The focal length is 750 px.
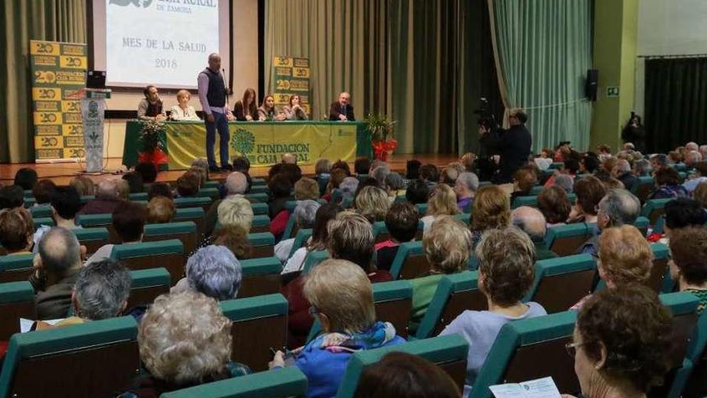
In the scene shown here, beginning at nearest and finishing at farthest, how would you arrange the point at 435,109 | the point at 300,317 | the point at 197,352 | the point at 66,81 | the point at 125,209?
the point at 197,352 < the point at 300,317 < the point at 125,209 < the point at 66,81 < the point at 435,109

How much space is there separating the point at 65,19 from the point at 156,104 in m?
2.83

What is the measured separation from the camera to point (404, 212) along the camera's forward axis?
12.2ft

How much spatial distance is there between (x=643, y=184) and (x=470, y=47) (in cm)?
917

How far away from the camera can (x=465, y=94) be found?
15475mm

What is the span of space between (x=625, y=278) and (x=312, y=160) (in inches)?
341

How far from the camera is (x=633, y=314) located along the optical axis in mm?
1573

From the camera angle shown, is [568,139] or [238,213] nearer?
[238,213]

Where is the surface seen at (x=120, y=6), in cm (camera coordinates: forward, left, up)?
(1169, 362, 300)

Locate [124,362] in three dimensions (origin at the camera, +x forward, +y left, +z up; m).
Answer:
(2.12, 0.65, -0.46)

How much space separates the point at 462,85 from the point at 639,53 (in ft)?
11.2

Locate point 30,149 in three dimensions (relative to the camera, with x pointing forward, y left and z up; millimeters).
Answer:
(11481, 4936, 760)

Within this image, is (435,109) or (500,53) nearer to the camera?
(500,53)

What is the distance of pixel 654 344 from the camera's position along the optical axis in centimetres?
156

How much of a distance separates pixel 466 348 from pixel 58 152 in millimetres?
10598

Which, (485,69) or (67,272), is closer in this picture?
(67,272)

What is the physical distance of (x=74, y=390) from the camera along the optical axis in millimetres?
2056

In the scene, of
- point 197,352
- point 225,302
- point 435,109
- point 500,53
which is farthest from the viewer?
point 435,109

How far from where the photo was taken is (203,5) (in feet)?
41.8

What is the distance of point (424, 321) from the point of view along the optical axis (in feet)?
8.84

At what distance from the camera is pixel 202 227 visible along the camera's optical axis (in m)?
4.93

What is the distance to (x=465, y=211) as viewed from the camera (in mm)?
5383

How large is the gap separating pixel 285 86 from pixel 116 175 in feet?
19.1
